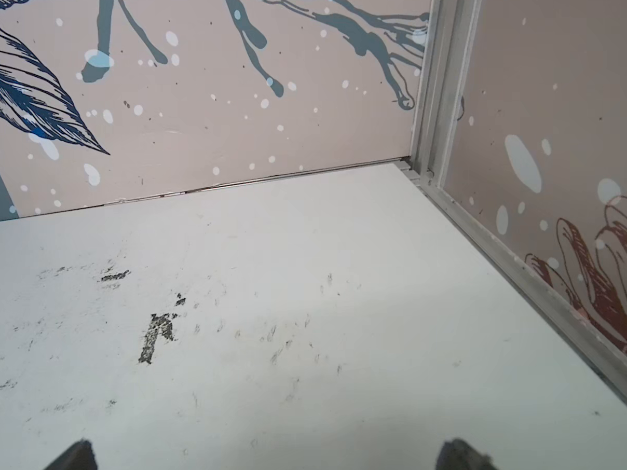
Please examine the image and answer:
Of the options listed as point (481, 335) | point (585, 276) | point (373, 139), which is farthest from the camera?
point (373, 139)

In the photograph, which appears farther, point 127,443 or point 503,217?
point 503,217

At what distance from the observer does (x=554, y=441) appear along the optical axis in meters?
0.202

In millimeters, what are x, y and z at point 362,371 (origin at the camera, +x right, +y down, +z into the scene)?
(31, 85, 233)

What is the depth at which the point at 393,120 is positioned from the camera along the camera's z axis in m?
0.501

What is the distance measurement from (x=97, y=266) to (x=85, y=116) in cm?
20.0

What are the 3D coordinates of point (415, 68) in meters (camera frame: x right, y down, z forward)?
(0.124, -0.194, 0.473)

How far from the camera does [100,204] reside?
45.1 centimetres

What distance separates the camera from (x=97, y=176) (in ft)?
1.437

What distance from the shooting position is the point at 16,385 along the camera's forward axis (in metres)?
0.218

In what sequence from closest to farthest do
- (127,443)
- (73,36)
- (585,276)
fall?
(127,443) → (585,276) → (73,36)

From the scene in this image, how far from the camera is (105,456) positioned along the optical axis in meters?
0.184

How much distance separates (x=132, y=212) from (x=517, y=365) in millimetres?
397

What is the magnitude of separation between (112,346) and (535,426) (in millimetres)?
280

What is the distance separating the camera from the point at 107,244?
1.149 ft

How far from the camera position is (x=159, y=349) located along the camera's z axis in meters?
0.244

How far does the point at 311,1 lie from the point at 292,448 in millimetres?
419

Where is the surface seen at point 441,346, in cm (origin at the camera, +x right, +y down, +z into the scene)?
(8.6, 7.3, 25.1)

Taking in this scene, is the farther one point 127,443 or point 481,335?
point 481,335

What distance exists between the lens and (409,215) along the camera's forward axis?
381mm

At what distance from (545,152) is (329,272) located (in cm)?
22.2

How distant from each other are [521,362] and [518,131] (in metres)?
0.229

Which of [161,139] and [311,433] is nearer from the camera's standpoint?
[311,433]
